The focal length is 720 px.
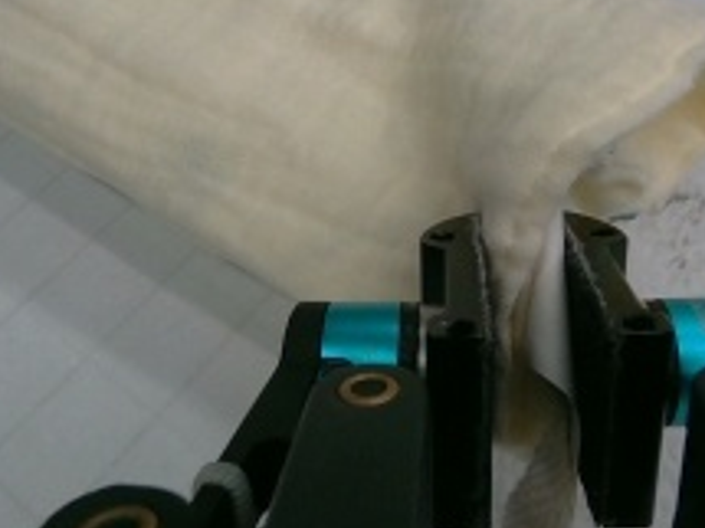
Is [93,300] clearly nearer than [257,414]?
No

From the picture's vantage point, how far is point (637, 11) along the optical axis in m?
0.11

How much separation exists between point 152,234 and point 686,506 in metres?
0.12

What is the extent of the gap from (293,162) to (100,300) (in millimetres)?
54

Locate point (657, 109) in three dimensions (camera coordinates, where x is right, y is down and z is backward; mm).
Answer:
(44, -22, -97)

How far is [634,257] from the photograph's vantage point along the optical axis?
132 millimetres

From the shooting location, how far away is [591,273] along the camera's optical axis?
8.3cm

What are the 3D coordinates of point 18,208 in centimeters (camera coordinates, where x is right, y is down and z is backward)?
(-7.1, -1.2, -16.2)

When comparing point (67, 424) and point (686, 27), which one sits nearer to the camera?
point (686, 27)

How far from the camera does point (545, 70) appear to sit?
0.10 metres

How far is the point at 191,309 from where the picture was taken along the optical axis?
143 millimetres

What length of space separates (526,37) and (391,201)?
0.03 metres

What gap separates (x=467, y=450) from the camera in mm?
75

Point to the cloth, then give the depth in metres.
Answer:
(244, 54), 0.133 metres

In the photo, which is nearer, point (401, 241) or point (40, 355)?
point (401, 241)

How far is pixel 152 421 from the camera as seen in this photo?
0.436 feet

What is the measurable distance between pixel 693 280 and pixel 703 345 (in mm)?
64

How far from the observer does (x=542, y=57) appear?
104 millimetres
